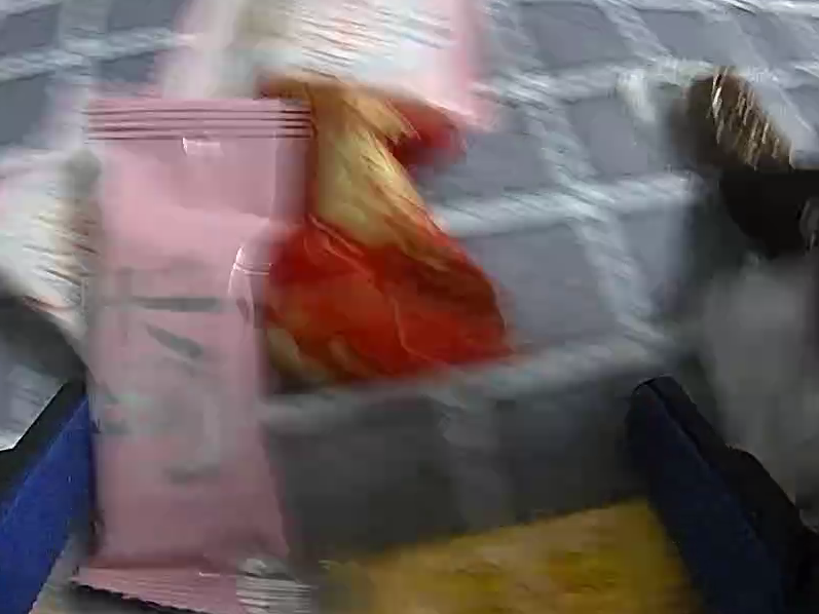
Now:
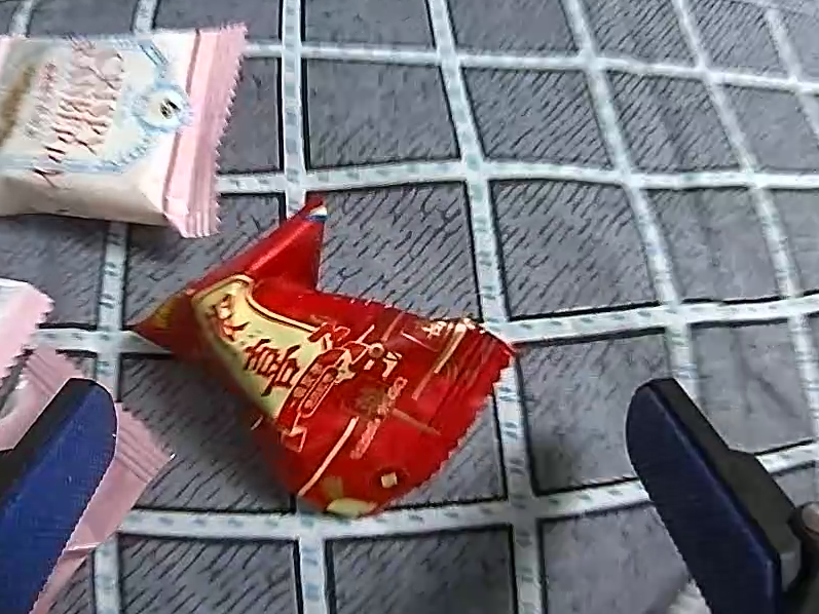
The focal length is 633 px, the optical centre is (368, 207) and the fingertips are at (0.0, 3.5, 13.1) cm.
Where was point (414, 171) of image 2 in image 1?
[634, 71]
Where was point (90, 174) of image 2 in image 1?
[377, 74]
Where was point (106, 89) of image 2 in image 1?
[368, 11]
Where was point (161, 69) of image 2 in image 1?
[417, 0]
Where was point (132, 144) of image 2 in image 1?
[409, 53]
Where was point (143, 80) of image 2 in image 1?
[402, 7]
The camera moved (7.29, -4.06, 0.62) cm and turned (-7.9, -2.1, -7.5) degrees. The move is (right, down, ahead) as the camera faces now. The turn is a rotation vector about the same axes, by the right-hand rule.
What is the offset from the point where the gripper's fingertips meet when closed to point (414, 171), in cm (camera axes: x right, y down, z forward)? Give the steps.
Match in image 1: (634, 71)
Lens distortion: too large to triangulate
Depth by eye ≈ 15.0 cm
Right of the camera = (x - centre x) × depth / focal length = (414 - 368) × 15.0 / 633 = 1.1 cm
Down from the camera = (y - centre y) × depth / focal length = (171 - 207) × 15.0 / 633 = -0.9 cm
Offset = (right, down, depth) - fingertips = (1.1, -0.9, 15.0) - (0.0, 3.5, 13.1) = (1.1, -4.4, 1.9) cm
Between the fingers? no
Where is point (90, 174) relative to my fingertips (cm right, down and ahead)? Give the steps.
Match in image 1: (377, 74)
Lens distortion: noticeable, but triangulation still works here
Corrected for the turn = (377, 74) rotated by (7.9, 2.1, 7.5) degrees = (425, -17)
Disparity in x = 425 - 90 = 335 px
Pixels from centre = 425 - 368 = 57 px
Depth = (focal length × move right - pixels from centre × move ahead) / disparity = (633 × 7.29 - 57 × 0.62) / 335 = (4614.57 - 35.34) / 335 = 4579.23 / 335 = 13.7 cm
Right of the camera ≈ -6.4 cm
Down from the camera ≈ -0.8 cm
Offset = (right, down, depth) - fingertips = (-6.4, -0.8, 13.7) - (0.0, 3.5, 13.1) = (-6.4, -4.3, 0.6) cm
Between the fingers? no
